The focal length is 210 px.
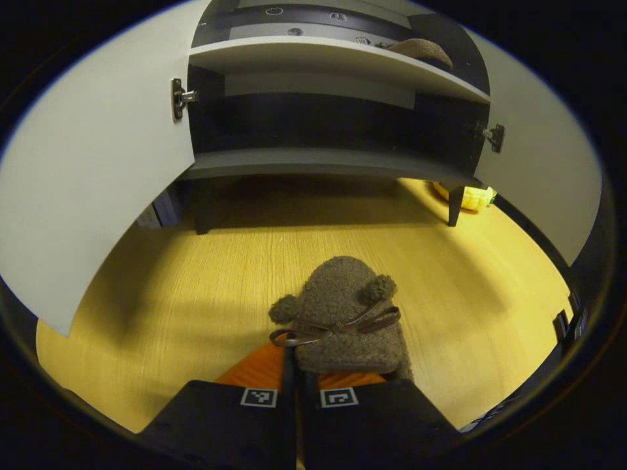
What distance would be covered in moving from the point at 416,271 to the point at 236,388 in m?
0.275

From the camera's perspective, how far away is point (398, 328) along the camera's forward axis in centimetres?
11.7

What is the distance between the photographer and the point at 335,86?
14.84 inches

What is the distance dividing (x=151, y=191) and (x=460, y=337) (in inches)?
15.12

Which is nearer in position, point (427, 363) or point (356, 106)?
point (427, 363)

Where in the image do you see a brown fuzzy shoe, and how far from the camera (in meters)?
[348,320], 0.121 meters

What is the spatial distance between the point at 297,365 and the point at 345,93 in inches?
22.21

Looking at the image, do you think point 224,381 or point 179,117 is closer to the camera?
point 224,381

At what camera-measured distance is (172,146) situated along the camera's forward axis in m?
0.168

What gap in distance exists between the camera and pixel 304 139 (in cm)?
36.4

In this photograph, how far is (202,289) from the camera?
8.89 inches

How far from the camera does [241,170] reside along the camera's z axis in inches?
9.28

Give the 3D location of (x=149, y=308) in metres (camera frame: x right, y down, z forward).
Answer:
(-0.205, 0.106, 0.189)

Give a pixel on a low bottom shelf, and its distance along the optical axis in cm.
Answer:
[325,160], 25.7 cm

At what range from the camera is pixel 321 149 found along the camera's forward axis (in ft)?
0.993

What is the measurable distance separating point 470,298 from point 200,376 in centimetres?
35.6

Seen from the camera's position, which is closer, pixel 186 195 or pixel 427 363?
pixel 427 363

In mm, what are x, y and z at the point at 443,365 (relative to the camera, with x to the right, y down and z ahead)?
(151, 163, 155)

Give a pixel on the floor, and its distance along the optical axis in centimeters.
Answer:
(194,294), 21.9 centimeters

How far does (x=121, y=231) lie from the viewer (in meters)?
0.104
